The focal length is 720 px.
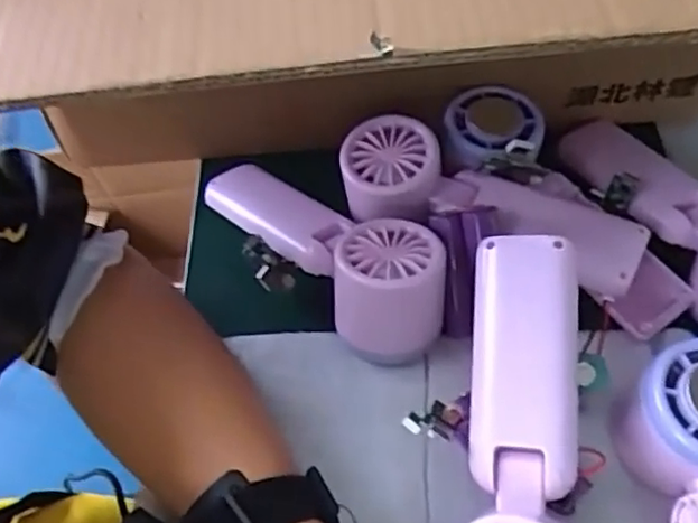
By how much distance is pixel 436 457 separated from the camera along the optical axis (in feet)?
1.129

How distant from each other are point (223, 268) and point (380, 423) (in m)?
0.129

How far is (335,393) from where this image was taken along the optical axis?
1.222 feet

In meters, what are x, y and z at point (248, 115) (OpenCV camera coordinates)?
(-0.059, -0.085, 0.422)

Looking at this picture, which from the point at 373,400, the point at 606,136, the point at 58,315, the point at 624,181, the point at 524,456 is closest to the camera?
the point at 524,456

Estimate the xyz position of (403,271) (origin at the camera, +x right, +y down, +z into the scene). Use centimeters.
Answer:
(2.6, 0.5, 35.1)

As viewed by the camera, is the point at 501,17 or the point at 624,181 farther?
the point at 624,181

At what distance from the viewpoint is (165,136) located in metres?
0.444

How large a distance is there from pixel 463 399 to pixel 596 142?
0.197 meters

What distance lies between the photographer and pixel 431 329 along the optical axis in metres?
0.368

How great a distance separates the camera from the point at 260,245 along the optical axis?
390 mm

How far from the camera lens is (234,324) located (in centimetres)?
39.5

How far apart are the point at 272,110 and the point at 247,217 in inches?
2.52

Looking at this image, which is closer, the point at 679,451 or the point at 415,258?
the point at 679,451

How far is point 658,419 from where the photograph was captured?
1.013ft

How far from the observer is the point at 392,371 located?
0.373 meters

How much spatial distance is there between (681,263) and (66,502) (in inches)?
16.24

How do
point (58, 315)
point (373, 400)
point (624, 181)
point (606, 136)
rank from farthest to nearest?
point (606, 136)
point (624, 181)
point (373, 400)
point (58, 315)

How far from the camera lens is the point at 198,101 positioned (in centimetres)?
40.9

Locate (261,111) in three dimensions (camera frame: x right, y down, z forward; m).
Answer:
(-0.051, -0.087, 0.417)

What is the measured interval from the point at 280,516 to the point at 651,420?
0.161 meters

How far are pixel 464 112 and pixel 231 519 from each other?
0.255 meters
